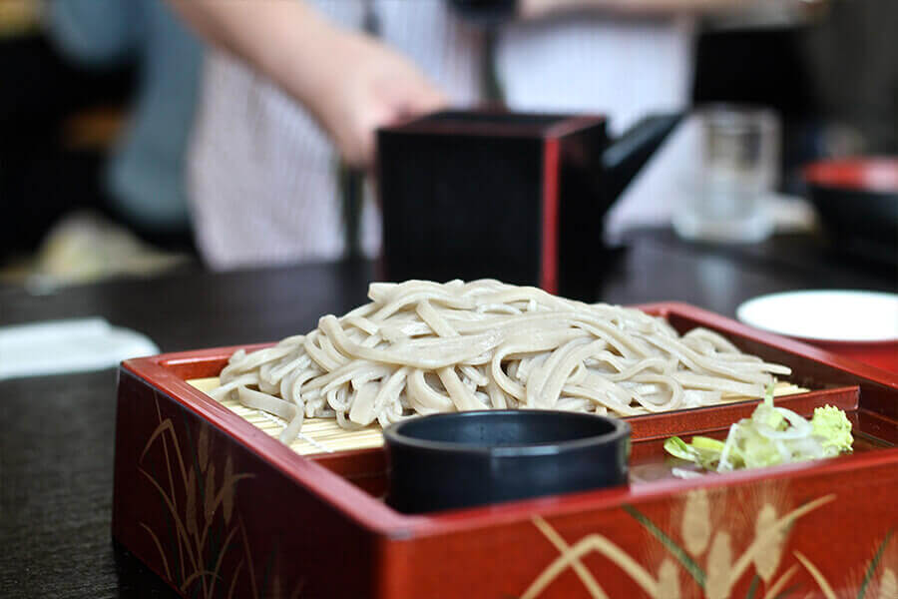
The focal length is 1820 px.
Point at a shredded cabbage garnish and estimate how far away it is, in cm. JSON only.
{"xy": [768, 439], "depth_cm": 54.3}
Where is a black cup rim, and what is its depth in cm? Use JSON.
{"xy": [509, 450], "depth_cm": 50.0}
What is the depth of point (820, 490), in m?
0.530
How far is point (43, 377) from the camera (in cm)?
88.6
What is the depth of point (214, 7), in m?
1.230
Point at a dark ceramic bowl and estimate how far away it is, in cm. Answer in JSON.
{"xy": [501, 457], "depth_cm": 50.0}
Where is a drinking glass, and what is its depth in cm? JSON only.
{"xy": [732, 177], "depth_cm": 134.4}
